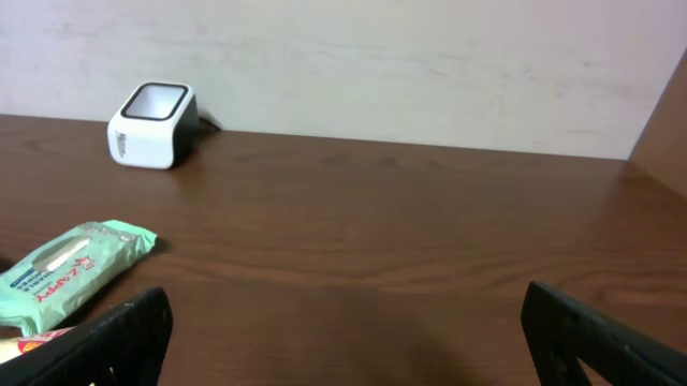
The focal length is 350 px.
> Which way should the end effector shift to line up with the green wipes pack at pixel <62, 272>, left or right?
left
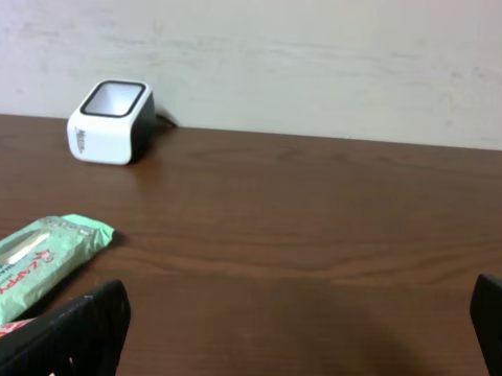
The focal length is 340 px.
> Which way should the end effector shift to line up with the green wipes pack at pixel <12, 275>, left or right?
left
